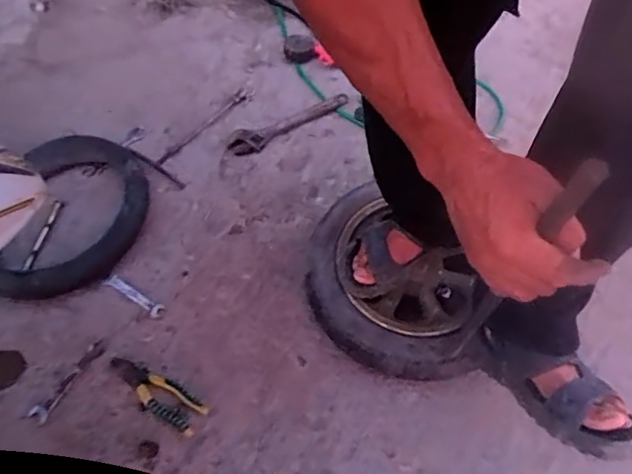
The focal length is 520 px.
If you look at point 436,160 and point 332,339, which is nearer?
point 436,160

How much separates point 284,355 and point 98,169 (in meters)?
0.608

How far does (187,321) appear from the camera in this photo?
0.962m

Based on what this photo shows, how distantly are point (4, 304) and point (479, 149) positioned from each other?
0.951 metres

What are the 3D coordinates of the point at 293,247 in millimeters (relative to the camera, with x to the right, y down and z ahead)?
(-46, 21, 1026)

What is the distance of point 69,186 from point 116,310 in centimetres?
32.5

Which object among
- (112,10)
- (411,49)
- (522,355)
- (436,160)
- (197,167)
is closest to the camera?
(411,49)

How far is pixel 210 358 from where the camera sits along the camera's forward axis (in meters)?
0.921

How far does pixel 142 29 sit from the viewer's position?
1403mm

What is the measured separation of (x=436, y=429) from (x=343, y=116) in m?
0.702

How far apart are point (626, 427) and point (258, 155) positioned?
841 millimetres

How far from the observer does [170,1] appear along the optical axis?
4.764ft

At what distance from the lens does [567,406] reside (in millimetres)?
672

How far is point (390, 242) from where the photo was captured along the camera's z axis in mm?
856

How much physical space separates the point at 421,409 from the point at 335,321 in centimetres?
20.6

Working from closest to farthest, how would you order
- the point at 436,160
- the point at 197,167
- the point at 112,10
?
the point at 436,160 < the point at 197,167 < the point at 112,10

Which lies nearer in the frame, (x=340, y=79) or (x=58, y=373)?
(x=58, y=373)

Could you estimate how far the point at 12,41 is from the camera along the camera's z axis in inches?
55.24

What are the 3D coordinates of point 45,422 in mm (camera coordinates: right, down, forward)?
(-464, 318, 888)

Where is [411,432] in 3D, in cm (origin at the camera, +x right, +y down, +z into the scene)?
(15.8, 32.2, 85.5)

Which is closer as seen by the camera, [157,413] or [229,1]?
[157,413]

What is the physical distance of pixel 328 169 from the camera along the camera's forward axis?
1126 millimetres

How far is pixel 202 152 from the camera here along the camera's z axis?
3.826 ft
